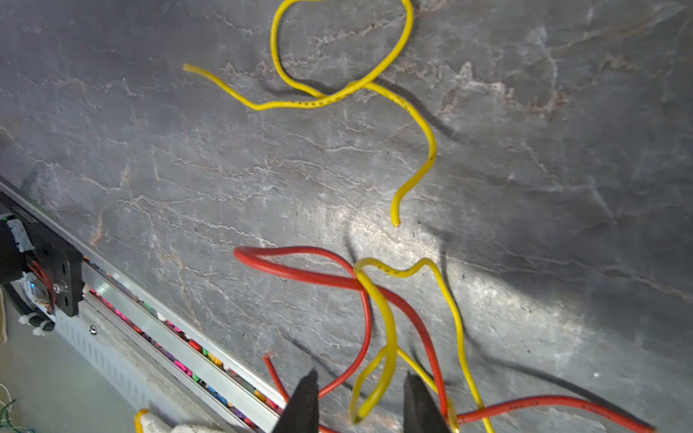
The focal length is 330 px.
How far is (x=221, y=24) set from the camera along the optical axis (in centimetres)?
17.6

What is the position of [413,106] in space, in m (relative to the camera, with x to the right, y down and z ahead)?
(0.028, -0.043, 0.135)

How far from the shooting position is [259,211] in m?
0.192

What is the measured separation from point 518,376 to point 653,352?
0.156ft

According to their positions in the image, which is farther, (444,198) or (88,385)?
(88,385)

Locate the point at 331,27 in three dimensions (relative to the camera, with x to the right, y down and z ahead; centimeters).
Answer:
(-0.6, -8.0, 14.5)

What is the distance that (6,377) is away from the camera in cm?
52.1

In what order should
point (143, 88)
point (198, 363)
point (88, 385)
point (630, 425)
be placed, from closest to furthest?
point (630, 425), point (143, 88), point (198, 363), point (88, 385)

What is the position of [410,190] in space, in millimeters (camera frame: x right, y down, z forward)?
(29, -11, 144)

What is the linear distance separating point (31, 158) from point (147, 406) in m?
0.251

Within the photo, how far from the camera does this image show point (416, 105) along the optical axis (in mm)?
134

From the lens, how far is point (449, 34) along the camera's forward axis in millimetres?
122

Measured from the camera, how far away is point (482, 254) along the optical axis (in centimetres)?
13.4

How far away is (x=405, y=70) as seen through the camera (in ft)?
0.438

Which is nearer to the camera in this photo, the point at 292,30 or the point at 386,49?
the point at 386,49

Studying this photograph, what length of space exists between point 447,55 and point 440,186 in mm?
48

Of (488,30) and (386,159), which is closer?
(488,30)

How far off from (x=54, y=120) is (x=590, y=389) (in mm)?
409

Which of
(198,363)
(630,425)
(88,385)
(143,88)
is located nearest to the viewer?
(630,425)

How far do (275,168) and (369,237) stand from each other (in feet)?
0.208

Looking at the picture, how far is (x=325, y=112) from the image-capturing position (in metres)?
0.157

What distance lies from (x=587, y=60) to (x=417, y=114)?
58 millimetres

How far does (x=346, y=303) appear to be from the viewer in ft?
0.576
